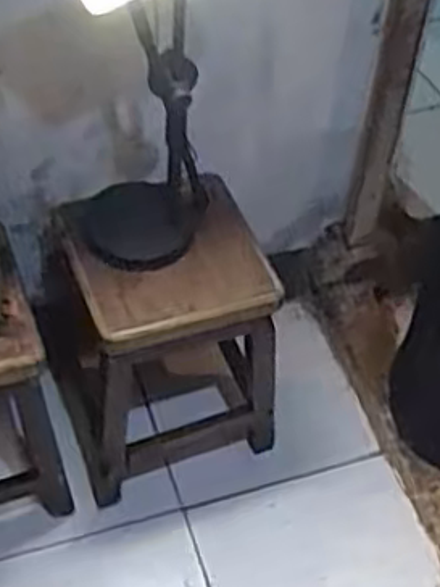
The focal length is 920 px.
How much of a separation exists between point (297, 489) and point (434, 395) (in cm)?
32.4

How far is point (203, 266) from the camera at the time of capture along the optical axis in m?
1.428

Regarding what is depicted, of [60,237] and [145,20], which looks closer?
[145,20]

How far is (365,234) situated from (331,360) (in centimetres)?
27.3

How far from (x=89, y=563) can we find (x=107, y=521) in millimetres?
78

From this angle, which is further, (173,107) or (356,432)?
(356,432)

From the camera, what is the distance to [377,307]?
194.7cm

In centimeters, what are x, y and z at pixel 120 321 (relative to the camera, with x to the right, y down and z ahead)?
(-14.3, 4.1, 133.4)

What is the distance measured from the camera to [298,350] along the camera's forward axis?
1.910 meters

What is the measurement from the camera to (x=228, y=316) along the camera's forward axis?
1.409 metres

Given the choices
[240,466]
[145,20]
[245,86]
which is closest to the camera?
[145,20]

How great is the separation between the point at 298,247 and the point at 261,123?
13.57 inches

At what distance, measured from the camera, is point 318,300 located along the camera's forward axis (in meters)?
1.946

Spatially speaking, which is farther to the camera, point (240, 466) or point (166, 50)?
point (240, 466)

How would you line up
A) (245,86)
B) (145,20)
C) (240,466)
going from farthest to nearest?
(240,466)
(245,86)
(145,20)

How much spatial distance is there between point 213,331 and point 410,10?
63.9cm

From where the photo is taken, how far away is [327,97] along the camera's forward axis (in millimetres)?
1683

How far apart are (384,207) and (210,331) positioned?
0.666 m

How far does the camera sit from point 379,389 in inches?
75.48

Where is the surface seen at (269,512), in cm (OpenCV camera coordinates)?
(9.1, 39.6, 166.8)

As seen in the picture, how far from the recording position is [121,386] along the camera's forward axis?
1762mm

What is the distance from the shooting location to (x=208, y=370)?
1820mm

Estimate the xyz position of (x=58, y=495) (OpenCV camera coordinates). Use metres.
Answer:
(-0.284, 0.358, 1.640)
